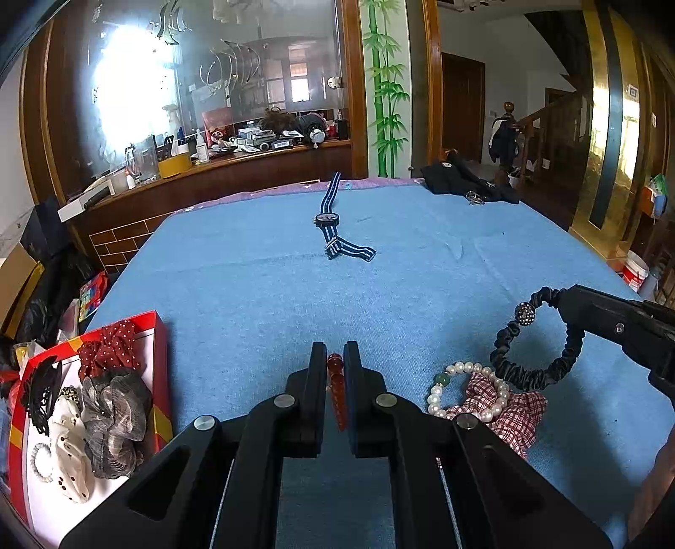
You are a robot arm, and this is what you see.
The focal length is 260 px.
Input: depth of the red plaid scrunchie located at <521, 415>
In centimetres, please.
Output: It's roughly 12.0cm from the lens.
Input: depth of the cluttered wooden counter located at <236, 168>
In centimetres, please.
Output: It's roughly 65.2cm from the lens.
Input: depth of the spot at pixel <194, 402>
In centimetres, please.
Output: It's roughly 18.2cm from the lens.
Input: depth of the red box located at <162, 372>
In centimetres, please.
Output: It's roughly 18.6cm from the lens.
Input: depth of the blue striped strap located at <333, 220>
In centimetres, please.
Output: It's roughly 41.5cm from the lens.
Input: depth of the blanket located at <252, 295>
In centimetres, please.
Output: It's roughly 29.2cm from the lens.
Input: I want to know how far the spot at pixel <489, 99> is from the camera. In centimetres, please.
Output: About 322.7cm.
